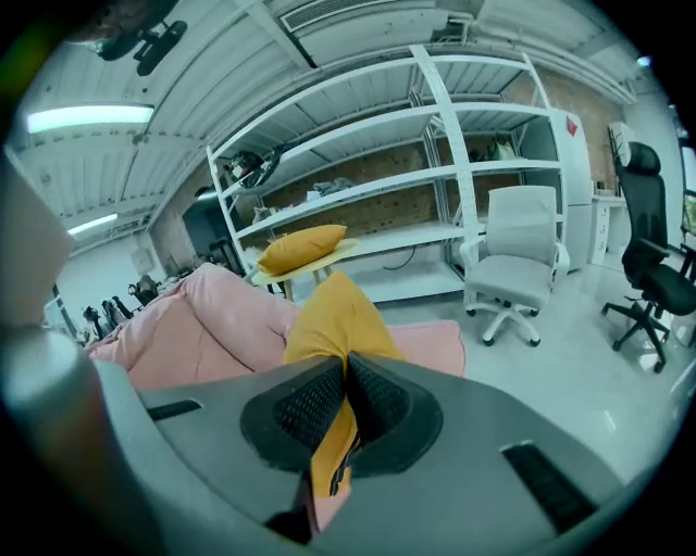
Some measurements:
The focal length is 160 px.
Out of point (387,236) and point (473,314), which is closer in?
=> point (473,314)
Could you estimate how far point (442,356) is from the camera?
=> 304 mm
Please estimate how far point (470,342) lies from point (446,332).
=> 823 mm
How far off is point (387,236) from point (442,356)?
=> 1197 mm
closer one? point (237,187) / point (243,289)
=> point (243,289)
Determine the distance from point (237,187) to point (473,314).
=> 2193 mm
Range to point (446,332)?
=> 321 mm
